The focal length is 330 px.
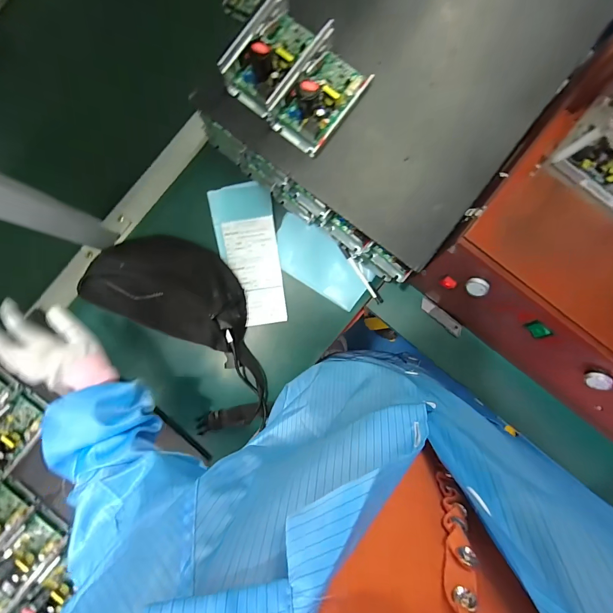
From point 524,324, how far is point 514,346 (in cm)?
8.3

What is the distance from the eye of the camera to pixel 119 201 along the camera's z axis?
0.559 metres

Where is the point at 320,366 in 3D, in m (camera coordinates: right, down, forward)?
(0.020, 0.088, 0.480)

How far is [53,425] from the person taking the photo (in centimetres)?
37.5

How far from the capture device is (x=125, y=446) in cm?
38.1

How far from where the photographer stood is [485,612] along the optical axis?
0.523 ft

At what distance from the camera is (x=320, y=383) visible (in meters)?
0.428

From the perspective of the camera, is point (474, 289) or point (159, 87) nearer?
point (474, 289)

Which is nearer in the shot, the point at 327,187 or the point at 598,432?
the point at 327,187

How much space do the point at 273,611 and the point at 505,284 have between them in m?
0.413

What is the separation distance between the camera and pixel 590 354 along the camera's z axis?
41.4 cm

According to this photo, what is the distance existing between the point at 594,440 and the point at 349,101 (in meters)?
0.662

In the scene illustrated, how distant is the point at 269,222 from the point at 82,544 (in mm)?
471

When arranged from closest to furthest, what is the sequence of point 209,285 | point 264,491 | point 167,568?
1. point 167,568
2. point 264,491
3. point 209,285

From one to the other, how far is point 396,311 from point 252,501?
0.390m

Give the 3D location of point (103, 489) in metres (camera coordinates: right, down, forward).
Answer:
(-0.212, 0.191, 0.341)

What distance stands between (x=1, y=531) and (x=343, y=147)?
0.808m

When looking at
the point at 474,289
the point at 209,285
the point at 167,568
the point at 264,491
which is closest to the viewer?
the point at 167,568

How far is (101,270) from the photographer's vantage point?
0.533m

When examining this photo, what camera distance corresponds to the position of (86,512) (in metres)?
0.330

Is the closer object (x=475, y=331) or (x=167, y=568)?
(x=167, y=568)

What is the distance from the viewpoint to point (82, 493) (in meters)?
0.335

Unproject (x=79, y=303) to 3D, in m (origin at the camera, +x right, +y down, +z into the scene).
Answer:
(-0.389, -0.005, 0.559)
